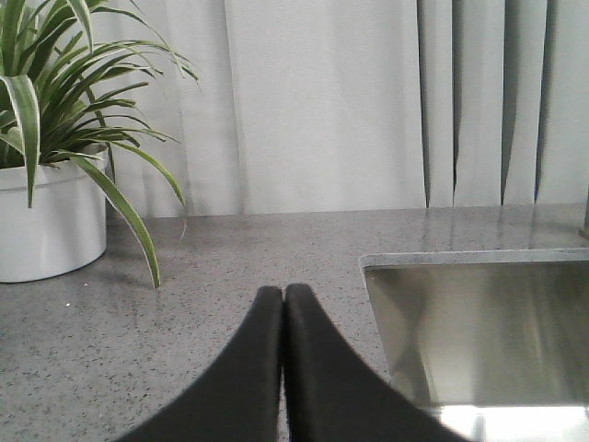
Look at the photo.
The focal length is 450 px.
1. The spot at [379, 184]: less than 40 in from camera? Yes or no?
yes
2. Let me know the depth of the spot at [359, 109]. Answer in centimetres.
67.2 cm
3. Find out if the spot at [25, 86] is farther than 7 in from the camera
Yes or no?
yes
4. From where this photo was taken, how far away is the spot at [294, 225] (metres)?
0.658 m
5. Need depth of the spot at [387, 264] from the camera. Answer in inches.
21.2 in
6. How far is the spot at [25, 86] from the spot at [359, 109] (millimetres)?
453 mm
